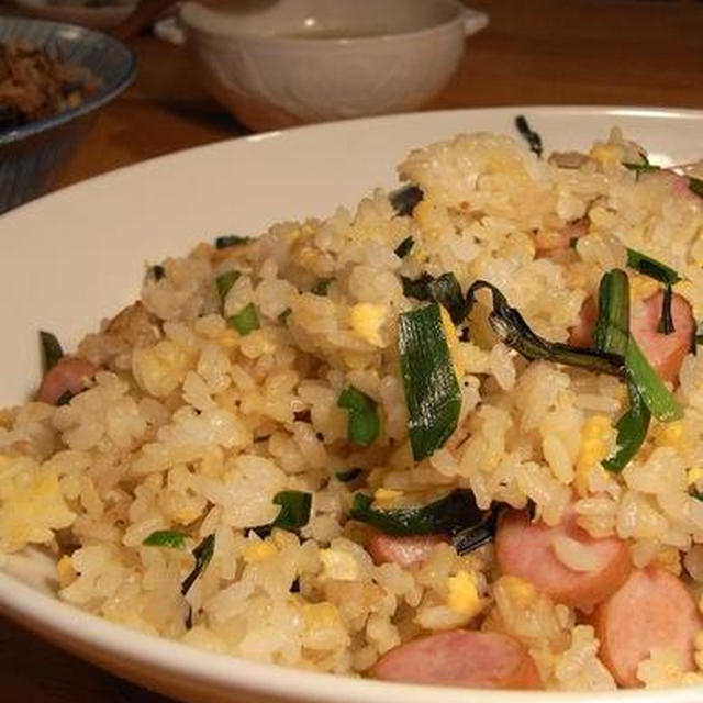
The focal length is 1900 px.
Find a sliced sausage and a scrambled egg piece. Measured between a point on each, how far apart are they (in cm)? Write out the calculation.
Sliced sausage: pixel (460, 662), depth ~ 30.1 cm
Scrambled egg piece: pixel (592, 449), depth ~ 32.1 cm
Difference across the image ~ 4.0 cm
Depth difference = 32.1 - 30.1 = 2.0 cm
Total distance = sqrt(difference across the image**2 + depth difference**2) = sqrt(4.0**2 + 2.0**2) = 4.5 cm
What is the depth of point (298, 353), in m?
0.361
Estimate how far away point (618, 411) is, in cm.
33.0
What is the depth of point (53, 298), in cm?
40.5
